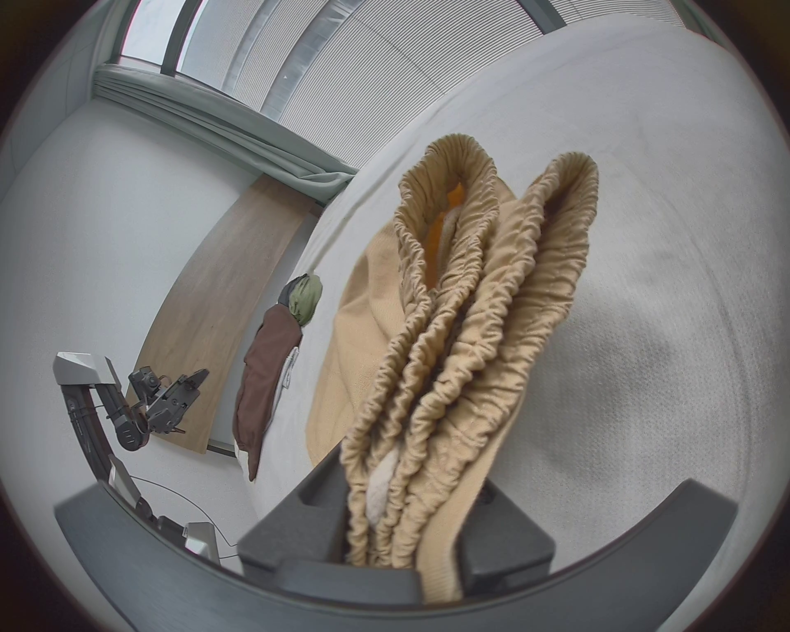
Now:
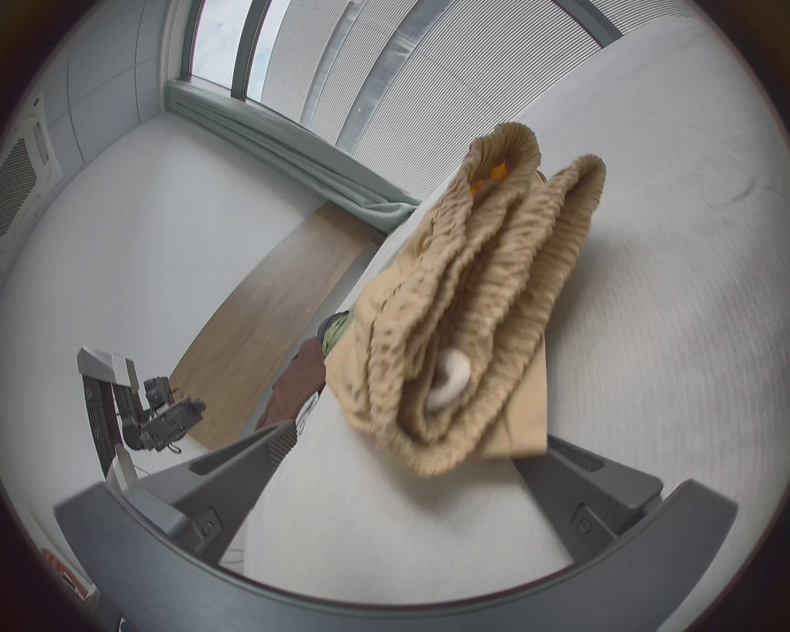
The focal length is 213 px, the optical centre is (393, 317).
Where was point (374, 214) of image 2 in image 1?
[312, 185]
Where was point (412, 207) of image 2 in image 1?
[350, 176]
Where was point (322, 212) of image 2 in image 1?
[258, 186]
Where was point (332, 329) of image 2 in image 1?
[296, 290]
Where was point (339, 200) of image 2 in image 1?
[275, 173]
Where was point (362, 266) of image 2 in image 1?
[304, 237]
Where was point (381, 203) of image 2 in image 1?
[318, 173]
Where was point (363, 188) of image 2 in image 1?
[299, 159]
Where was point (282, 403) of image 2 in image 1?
[262, 367]
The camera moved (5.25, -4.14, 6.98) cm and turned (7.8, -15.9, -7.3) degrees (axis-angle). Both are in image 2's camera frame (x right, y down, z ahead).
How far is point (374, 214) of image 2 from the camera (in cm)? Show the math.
Match in image 1: (312, 185)
Lens distortion: too large to triangulate
Estimated depth ~ 115.0 cm
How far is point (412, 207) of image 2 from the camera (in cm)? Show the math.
Match in image 1: (350, 176)
Lens distortion: too large to triangulate
Estimated depth ~ 109.8 cm
